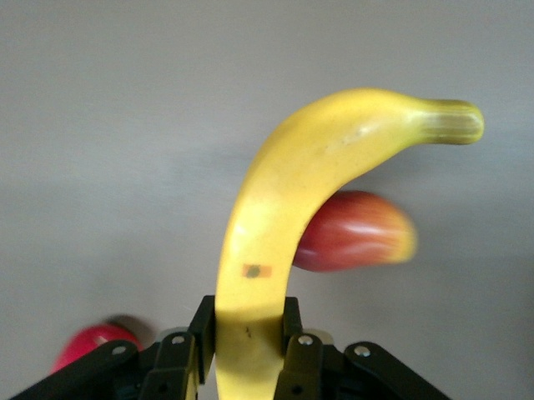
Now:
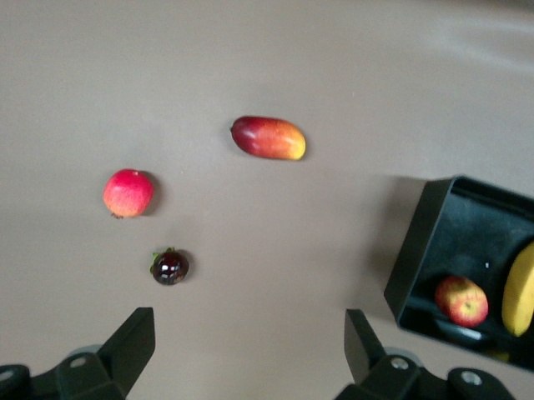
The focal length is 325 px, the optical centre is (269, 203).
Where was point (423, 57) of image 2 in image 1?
out of view
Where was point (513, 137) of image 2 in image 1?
out of view
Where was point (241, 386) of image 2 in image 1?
out of view
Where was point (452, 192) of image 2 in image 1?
out of view
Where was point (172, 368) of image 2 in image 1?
out of view
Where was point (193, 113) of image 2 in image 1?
[183, 203]
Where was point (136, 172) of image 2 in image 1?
[101, 337]
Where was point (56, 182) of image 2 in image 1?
out of view
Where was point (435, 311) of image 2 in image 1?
out of view
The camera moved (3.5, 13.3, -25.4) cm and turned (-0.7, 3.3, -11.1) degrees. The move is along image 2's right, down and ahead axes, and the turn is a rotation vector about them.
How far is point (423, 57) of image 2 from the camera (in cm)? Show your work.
Match in image 1: out of view, so can't triangulate
Depth by eye ≈ 52.6 cm
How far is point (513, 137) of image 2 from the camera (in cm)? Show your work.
Match in image 1: out of view, so can't triangulate
Depth by eye ≈ 53.3 cm
